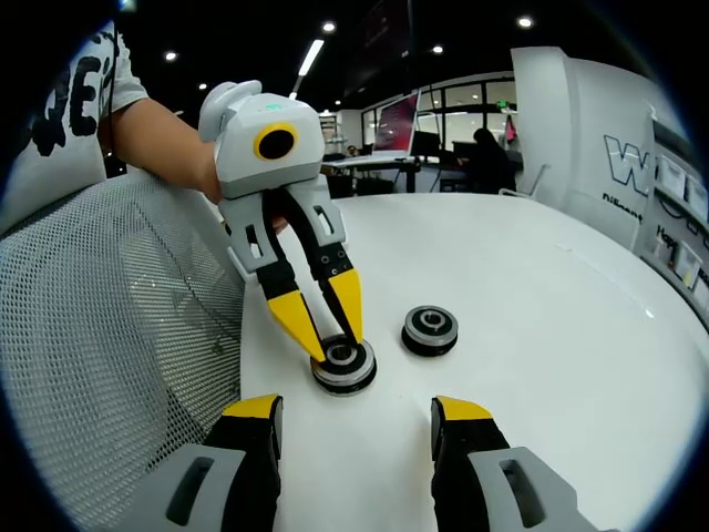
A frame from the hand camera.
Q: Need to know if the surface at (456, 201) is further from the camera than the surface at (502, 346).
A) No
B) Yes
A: B
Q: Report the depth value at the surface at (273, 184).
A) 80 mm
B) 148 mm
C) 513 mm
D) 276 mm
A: B
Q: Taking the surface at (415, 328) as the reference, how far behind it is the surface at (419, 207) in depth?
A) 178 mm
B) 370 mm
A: B
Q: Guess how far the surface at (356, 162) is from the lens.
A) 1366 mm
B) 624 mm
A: B
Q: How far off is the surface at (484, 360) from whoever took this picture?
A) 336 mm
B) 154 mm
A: B
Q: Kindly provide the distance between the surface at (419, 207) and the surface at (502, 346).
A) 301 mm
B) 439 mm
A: B
